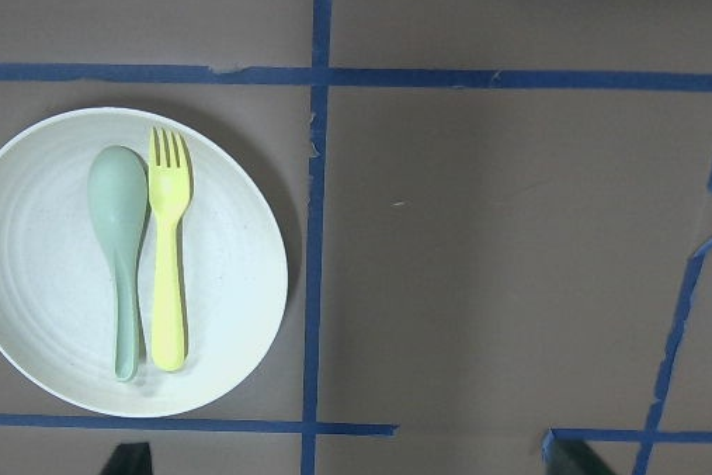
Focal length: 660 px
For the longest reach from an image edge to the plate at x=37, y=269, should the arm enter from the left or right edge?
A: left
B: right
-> B
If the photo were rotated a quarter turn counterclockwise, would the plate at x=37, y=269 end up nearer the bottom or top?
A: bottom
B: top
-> A
